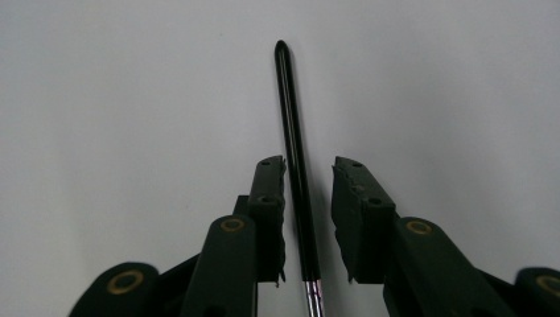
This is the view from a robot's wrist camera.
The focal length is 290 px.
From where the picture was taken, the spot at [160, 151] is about 12.9 centimeters away.
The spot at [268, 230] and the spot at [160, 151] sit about 7.8 centimeters from each other.
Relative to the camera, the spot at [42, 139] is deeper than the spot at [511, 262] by 2.4 centimeters.
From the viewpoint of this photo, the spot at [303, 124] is 12.6 centimeters away.
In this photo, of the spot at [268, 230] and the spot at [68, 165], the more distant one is the spot at [68, 165].
